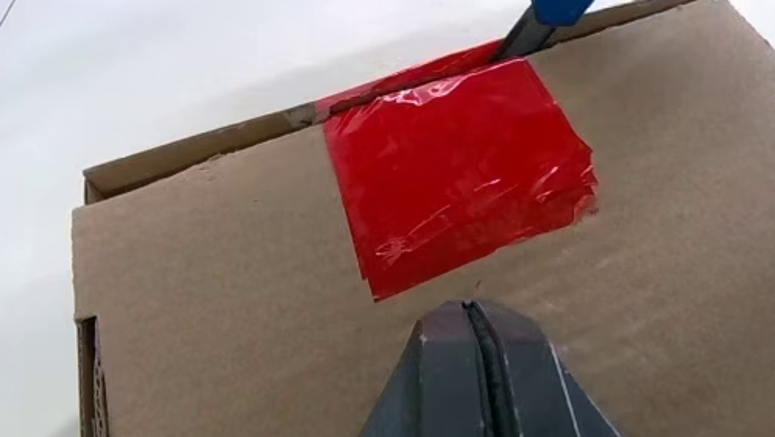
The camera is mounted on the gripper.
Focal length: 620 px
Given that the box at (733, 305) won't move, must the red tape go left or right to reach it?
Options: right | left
right
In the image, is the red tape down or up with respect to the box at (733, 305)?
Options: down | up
up
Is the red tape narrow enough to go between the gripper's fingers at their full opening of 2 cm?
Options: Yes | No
No
